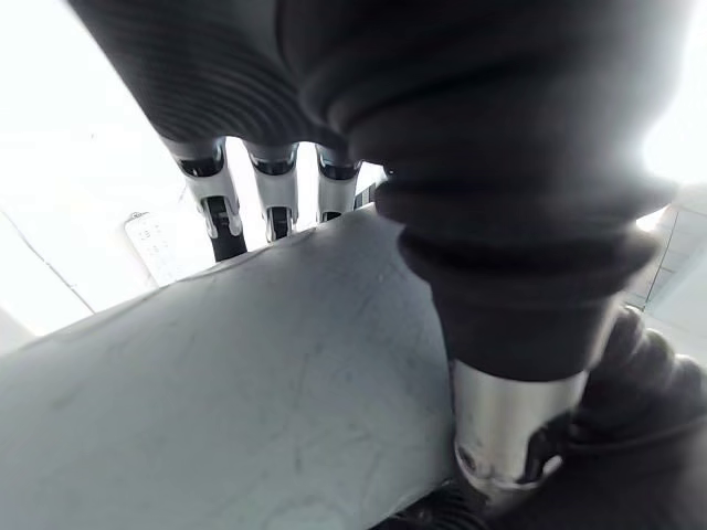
- Tell me if pixel (x=349, y=32) is farther away than pixel (x=457, y=424).
- No
- camera to pixel (x=636, y=316) distance pls
- 0.072 metres
- Please tell me the depth of pixel (x=245, y=501) as seen from the camera.
- 0.069 metres
- What is the Euclidean distance between pixel (x=636, y=316) and pixel (x=219, y=400)?
- 0.092 metres
- Distance of pixel (x=204, y=463) from the lens?
- 0.069 metres
- Say the depth of pixel (x=219, y=400).
- 0.073 metres
